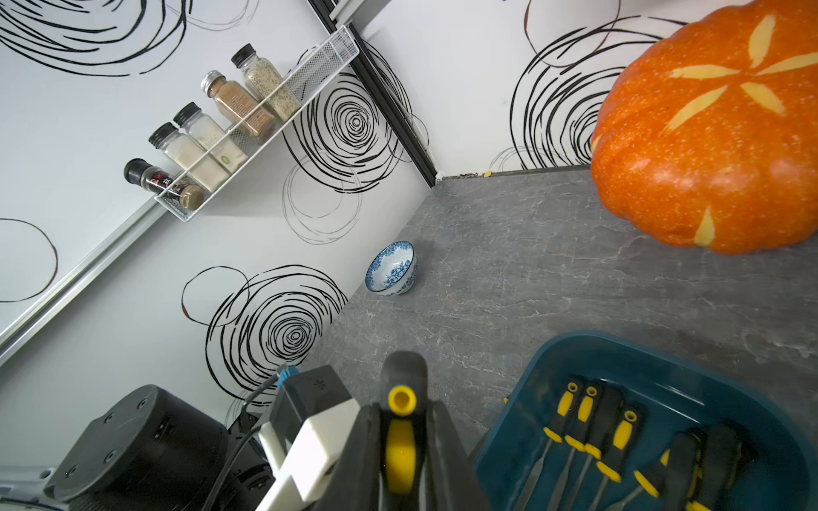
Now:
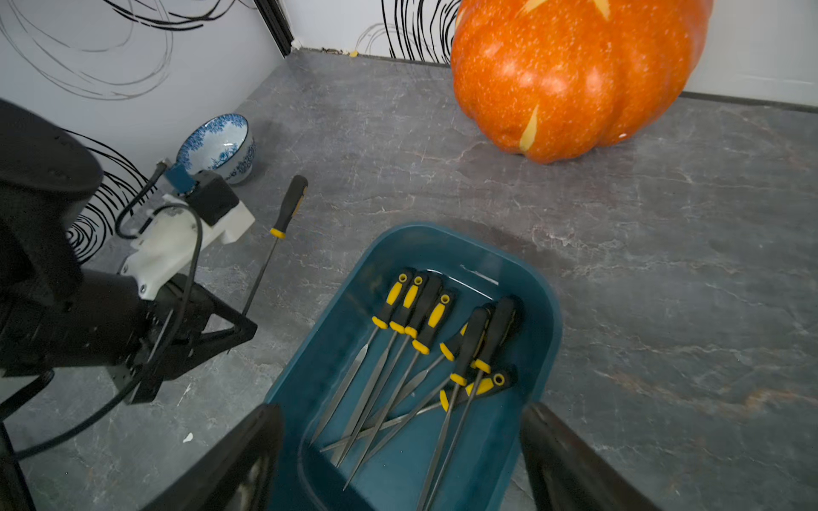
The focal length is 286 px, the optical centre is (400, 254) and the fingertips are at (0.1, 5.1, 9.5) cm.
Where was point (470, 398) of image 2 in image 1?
out of view
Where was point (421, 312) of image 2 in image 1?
[602, 429]
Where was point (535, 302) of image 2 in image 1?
[769, 436]
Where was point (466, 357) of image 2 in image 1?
[676, 496]
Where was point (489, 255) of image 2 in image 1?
[683, 370]
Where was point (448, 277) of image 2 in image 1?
[629, 388]
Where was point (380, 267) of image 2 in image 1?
[545, 375]
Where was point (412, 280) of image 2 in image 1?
[584, 390]
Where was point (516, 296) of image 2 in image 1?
[735, 423]
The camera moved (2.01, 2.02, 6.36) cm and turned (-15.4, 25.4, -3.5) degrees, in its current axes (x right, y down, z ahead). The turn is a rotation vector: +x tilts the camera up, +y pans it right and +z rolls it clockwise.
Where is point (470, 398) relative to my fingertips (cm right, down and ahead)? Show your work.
In image 1: out of view, so can't triangulate
Depth by eye ≈ 23.1 cm
Right of the camera ≈ 5.7 cm
Down from the camera ≈ 10.9 cm
Offset = (right, down, depth) − fingertips = (5.7, 10.9, 23.1) − (0.1, 5.1, 9.5) = (5.6, 5.8, 13.6) cm
Between the fingers? no
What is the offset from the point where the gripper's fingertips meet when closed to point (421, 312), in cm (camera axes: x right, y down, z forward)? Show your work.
In image 1: (602, 429)
Lens distortion: small, but non-square pixels can throw off triangulation
Depth by eye ≈ 27.4 cm
Right of the camera ≈ 2.0 cm
Down from the camera ≈ 5.2 cm
Offset = (right, down, depth) − fingertips = (2.0, 5.2, 27.4) − (0.1, 5.1, 9.5) = (1.9, 0.1, 17.9) cm
Between the fingers? no
